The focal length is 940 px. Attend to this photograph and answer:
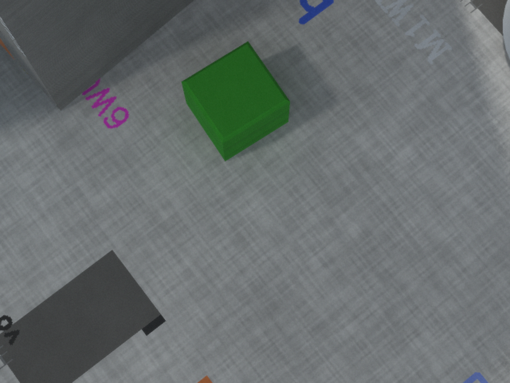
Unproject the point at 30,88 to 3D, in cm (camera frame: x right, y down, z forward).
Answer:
(-10.0, -4.6, 41.7)

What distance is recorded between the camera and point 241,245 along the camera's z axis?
400mm

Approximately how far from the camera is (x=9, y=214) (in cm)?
40.4

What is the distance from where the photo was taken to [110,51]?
0.404 meters

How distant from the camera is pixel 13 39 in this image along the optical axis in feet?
1.130

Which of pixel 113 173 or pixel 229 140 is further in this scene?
pixel 113 173

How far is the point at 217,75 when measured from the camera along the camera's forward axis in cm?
38.7

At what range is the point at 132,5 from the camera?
1.263 ft

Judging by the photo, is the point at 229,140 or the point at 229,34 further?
the point at 229,34

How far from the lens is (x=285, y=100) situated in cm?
38.4

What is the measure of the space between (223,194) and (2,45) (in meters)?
0.119

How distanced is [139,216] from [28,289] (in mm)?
56

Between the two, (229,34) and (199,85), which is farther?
(229,34)

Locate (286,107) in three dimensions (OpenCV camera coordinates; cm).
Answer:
(1.3, -3.5, 39.0)

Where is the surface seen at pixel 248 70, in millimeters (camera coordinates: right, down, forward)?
(-3, -50, 387)

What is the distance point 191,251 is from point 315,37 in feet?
0.368

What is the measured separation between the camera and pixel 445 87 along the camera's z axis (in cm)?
41.6

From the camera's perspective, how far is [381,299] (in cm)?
39.4

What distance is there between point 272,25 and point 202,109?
0.065m

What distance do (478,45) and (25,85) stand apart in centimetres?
20.4
